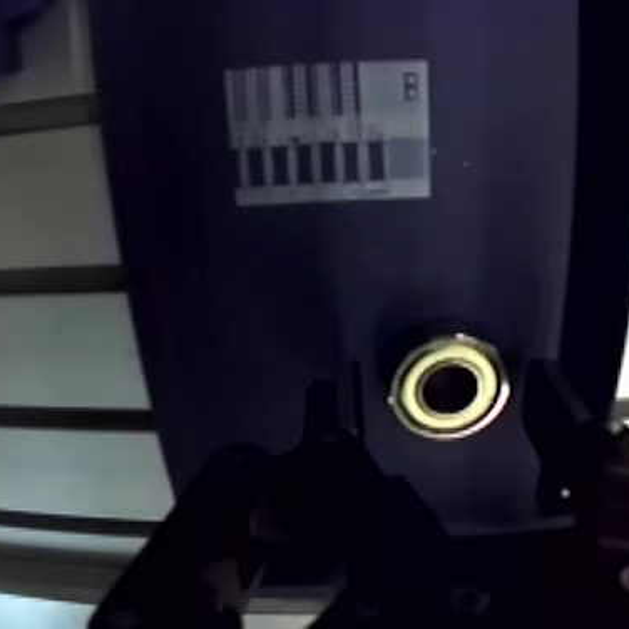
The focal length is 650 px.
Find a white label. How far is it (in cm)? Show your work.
Position in the image: (327, 119)
Opposite edges: (230, 137), (429, 128)
Apparent size = √((429 - 230)² + (137 - 128)²) = 199 px
Actual size ≈ 5.0 cm
Depth = focal length · actual size / apparent size = 650 · 5.0 / 199 = 16.3 cm
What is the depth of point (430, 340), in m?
0.175
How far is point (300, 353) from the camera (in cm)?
18.3
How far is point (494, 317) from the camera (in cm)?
17.9
